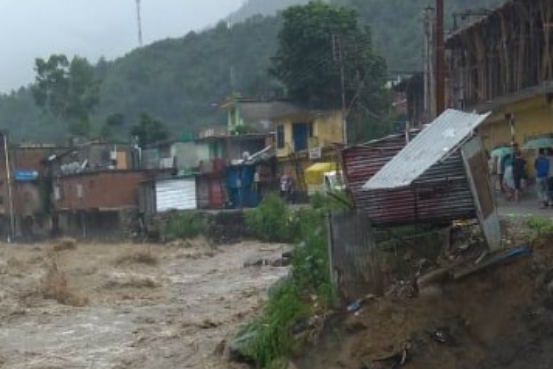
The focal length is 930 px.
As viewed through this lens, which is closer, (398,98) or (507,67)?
(507,67)

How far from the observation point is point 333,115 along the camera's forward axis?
47215mm

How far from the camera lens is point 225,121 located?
213 ft

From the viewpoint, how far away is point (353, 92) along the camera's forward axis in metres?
47.3

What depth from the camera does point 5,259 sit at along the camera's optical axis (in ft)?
97.0

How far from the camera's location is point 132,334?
45.9 ft

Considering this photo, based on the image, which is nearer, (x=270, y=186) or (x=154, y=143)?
(x=270, y=186)

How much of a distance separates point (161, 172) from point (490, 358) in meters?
33.2

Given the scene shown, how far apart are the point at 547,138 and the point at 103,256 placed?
45.6ft

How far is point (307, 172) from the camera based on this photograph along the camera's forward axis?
30.9 meters

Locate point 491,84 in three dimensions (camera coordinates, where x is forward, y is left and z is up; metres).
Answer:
(32.47, -7.19, 3.29)

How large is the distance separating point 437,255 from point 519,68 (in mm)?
20955

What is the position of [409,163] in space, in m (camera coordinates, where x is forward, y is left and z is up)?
(9.54, -1.33, 0.20)

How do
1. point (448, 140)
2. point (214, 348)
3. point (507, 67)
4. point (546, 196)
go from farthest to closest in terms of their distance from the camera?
point (507, 67) > point (546, 196) > point (214, 348) > point (448, 140)

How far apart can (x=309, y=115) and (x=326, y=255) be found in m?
37.8

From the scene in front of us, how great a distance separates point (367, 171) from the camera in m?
10.7

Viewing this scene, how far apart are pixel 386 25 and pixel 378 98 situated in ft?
71.5

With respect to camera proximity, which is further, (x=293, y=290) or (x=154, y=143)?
(x=154, y=143)

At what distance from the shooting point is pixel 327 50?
4819 centimetres

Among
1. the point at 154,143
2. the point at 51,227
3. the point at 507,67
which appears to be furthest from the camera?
the point at 154,143

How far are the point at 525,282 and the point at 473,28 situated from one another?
78.9 feet

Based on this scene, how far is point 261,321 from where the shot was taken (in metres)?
10.9

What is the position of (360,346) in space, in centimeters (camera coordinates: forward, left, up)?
(969, -87, -169)
